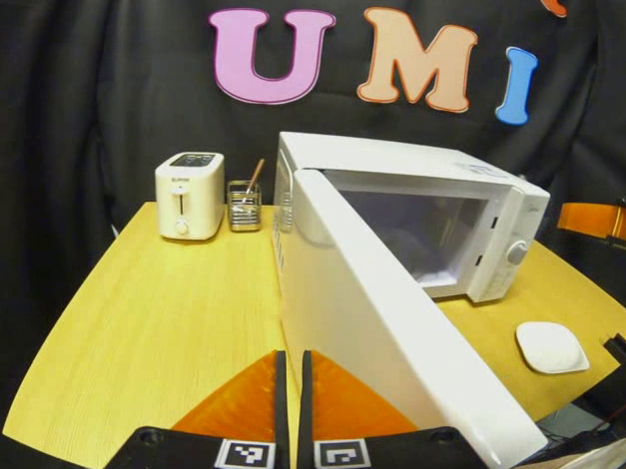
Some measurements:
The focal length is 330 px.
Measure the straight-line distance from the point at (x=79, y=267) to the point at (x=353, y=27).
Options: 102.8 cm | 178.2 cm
102.8 cm
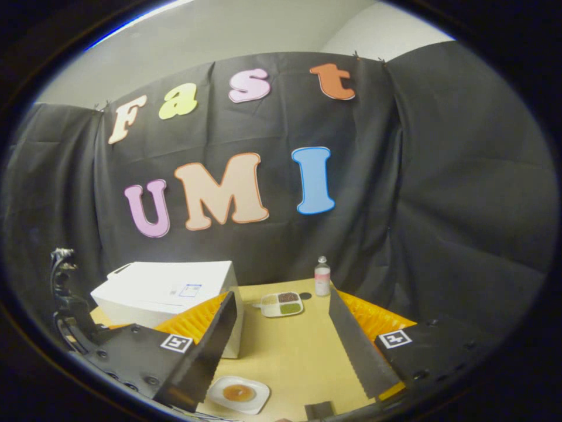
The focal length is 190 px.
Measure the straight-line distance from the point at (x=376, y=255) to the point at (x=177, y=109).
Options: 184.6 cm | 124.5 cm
124.5 cm
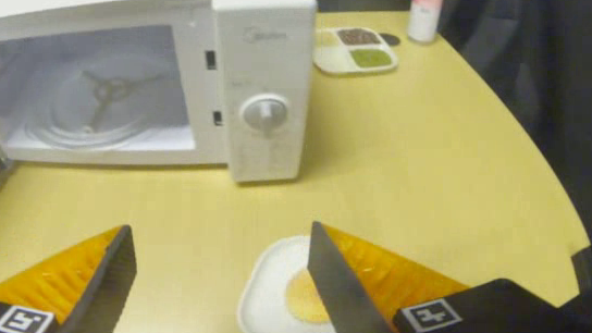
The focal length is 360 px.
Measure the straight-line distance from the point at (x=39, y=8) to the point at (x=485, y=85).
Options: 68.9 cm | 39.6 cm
68.9 cm
